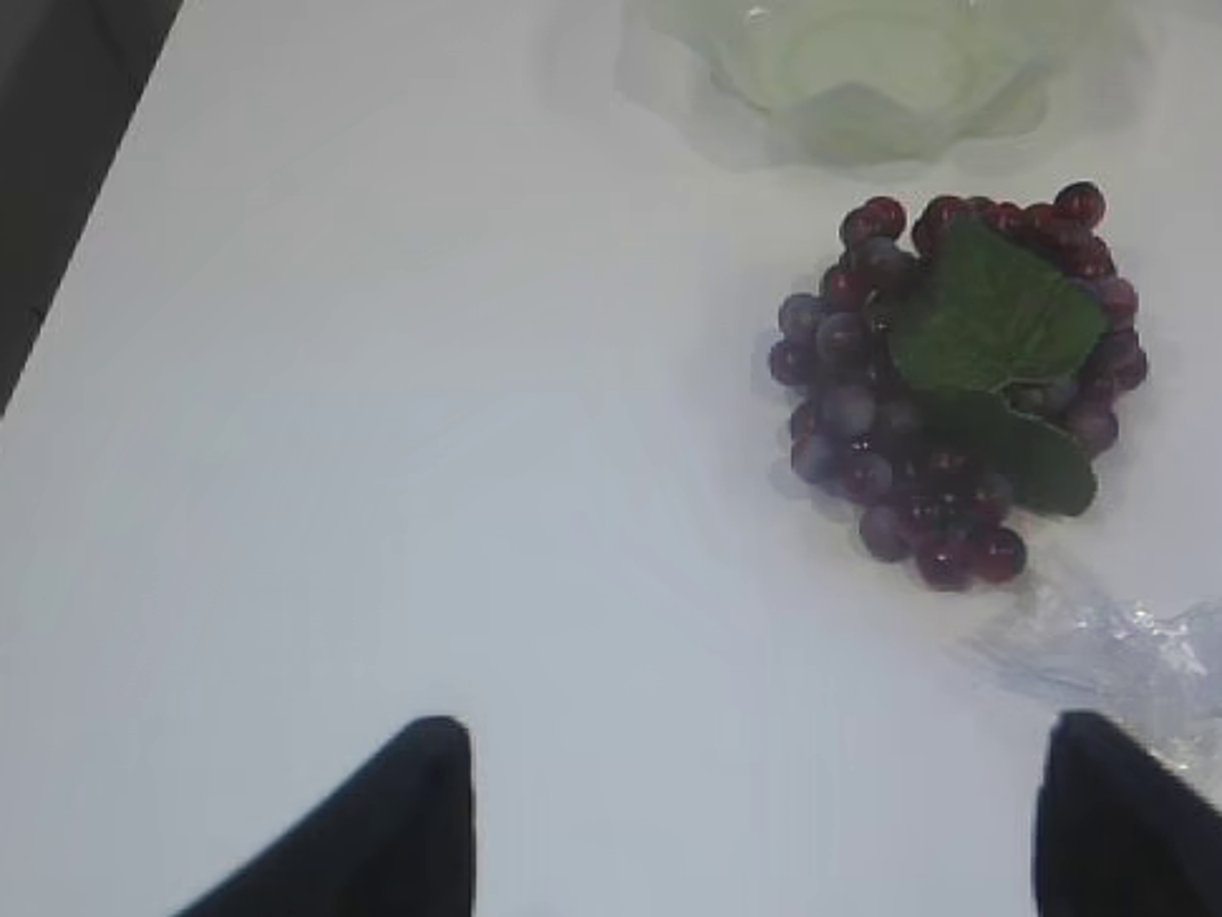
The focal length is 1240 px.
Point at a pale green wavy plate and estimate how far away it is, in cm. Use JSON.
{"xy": [883, 23], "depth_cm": 61.0}
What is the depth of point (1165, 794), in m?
0.10
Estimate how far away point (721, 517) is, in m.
0.44
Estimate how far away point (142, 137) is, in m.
0.58
